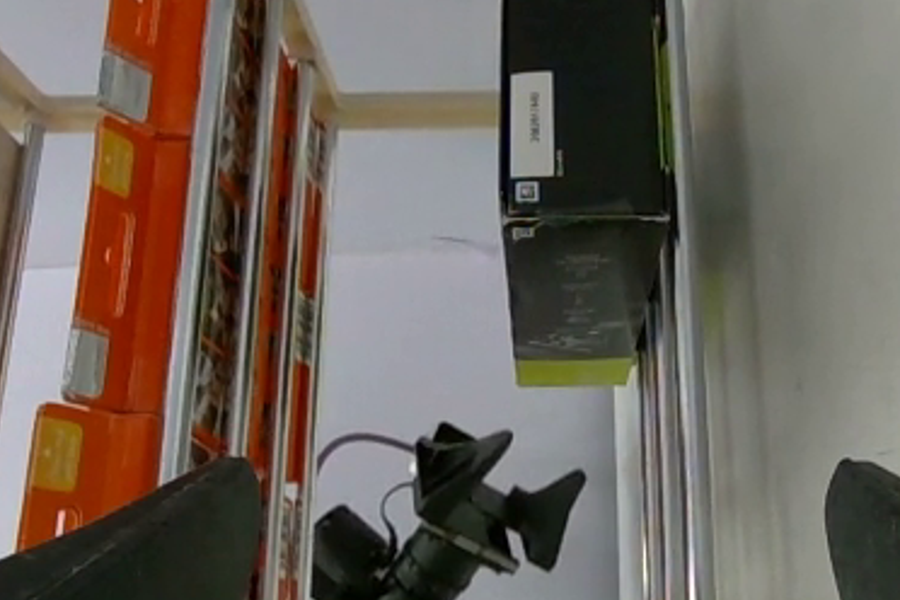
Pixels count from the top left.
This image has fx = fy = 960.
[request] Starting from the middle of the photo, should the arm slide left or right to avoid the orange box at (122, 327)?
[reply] Right
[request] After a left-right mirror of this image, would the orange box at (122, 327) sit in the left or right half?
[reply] Right
